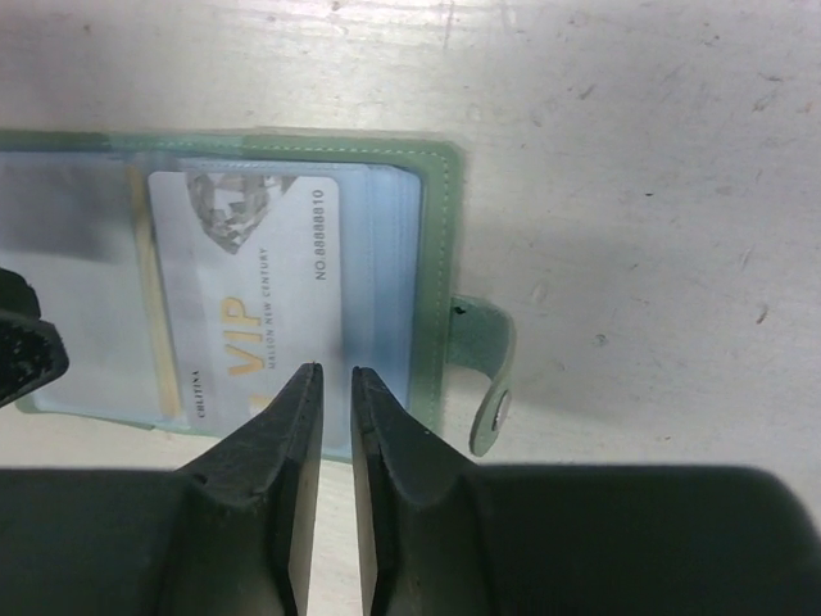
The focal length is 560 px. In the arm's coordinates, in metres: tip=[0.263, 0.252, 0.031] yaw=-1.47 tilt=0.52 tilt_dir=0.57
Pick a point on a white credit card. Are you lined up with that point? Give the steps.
White credit card: at (257, 284)
Spot straight below the gripper: (352, 342)
Error right in the picture ≈ -0.029 m
Error up in the picture ≈ 0.017 m
Picture right, in the arm's axes = (cos(yaw), sin(yaw)) = (cos(-1.47), sin(-1.47)) = (0.101, -0.995)
Picture up, in the arm's axes = (-sin(yaw), cos(yaw)) = (0.995, 0.101)
Move = error right × picture right + error up × picture up = -0.029 × (0.101, -0.995) + 0.017 × (0.995, 0.101) = (0.014, 0.031) m
New position = tip + move = (0.263, 0.252) + (0.014, 0.031) = (0.277, 0.283) m
Distance to move = √(0.014² + 0.031²) = 0.034 m
Lined up (within 0.02 m)? 0.034 ≥ 0.02, so no
